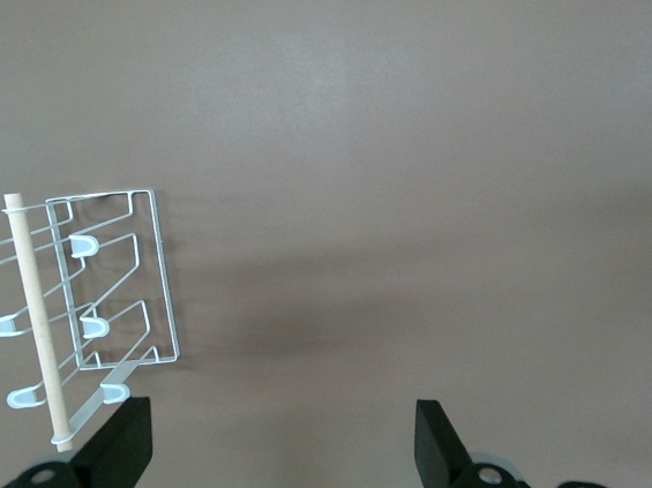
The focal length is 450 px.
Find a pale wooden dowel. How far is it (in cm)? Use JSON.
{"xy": [14, 202], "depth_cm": 38.7}
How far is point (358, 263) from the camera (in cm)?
57.8
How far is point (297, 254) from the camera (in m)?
0.57
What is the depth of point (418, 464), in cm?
14.6
